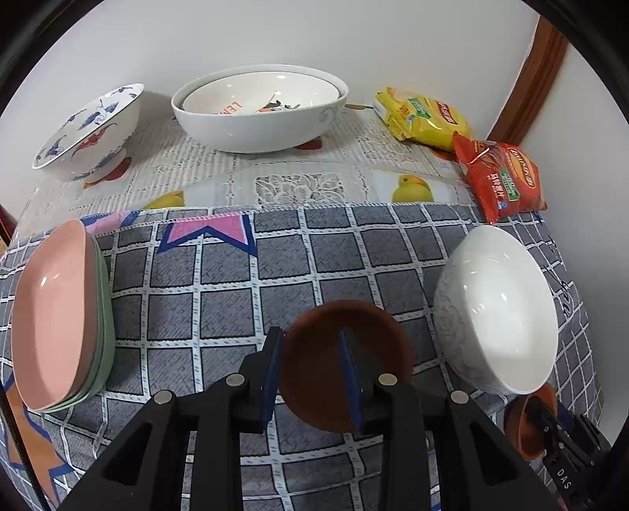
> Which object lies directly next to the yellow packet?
The red packet lies directly next to the yellow packet.
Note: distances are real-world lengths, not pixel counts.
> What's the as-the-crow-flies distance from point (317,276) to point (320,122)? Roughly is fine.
0.14 m
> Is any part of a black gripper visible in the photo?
Yes, it is visible.
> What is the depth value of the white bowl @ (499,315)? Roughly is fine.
0.15 m
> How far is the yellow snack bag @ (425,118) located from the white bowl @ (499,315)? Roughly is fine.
0.26 m
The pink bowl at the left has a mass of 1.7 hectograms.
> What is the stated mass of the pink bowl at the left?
1.7 hectograms
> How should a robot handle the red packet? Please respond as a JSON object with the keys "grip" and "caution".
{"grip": "Pinch the packet gently by an edge.", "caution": "Avoid squeezing hard, as the packaging may burst or its contents may be crushed."}
